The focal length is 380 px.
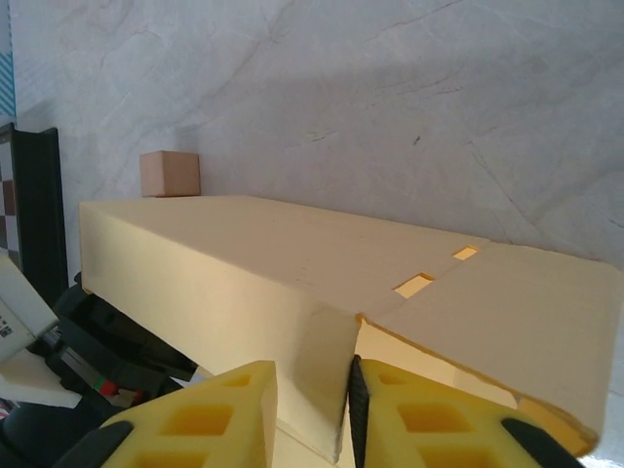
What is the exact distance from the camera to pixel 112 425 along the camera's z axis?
6.2cm

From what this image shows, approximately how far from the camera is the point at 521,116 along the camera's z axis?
0.149 meters

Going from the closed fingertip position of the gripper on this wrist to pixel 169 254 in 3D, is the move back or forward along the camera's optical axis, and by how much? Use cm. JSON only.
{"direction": "forward", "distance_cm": 3.2}

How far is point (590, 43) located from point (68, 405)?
24.1cm

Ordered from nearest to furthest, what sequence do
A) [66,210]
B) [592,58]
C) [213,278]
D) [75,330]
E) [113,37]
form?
[213,278] < [592,58] < [75,330] < [113,37] < [66,210]

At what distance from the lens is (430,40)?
169mm

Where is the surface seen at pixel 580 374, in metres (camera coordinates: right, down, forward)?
(0.050, 0.025, 0.069)

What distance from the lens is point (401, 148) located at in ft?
0.595

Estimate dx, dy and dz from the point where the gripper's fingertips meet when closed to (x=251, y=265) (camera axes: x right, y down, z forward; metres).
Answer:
(-0.017, -0.027, 0.013)

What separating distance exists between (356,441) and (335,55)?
182 millimetres

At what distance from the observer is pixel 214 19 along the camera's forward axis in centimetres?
25.5

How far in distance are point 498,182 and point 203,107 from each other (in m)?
0.201

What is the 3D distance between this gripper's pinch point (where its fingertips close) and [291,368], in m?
0.006

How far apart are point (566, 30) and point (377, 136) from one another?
0.082 meters

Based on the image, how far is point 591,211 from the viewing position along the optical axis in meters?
0.138

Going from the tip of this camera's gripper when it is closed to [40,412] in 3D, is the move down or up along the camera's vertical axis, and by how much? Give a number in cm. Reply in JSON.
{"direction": "down", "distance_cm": 4.1}

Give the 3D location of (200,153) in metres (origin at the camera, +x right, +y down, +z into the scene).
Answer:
(-0.077, -0.059, 0.275)

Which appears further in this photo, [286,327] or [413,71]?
[413,71]

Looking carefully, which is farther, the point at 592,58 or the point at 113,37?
the point at 113,37

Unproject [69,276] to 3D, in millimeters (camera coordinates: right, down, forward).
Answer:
(-277, 48, 443)

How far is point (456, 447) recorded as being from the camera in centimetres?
5.7

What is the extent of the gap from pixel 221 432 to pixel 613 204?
14.7 cm

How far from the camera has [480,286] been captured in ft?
0.349

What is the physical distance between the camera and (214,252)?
116 mm

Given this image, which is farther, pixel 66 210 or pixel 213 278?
pixel 66 210

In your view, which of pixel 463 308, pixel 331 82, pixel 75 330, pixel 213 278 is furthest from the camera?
pixel 331 82

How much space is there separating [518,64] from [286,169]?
12.6cm
